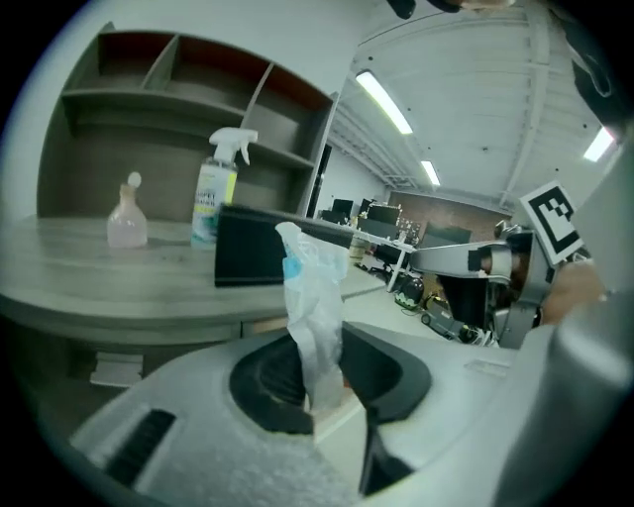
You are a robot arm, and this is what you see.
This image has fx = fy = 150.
Question: Tell me how far into the scene pixel column 310, row 120 sits, measured from the camera.
Answer: 0.498 meters.

Question: What depth does the camera see pixel column 374, row 319 at?
Answer: 1.400 meters.

Question: Measured from the camera, is pixel column 257, row 160 farther than pixel column 302, row 140?
Answer: No.

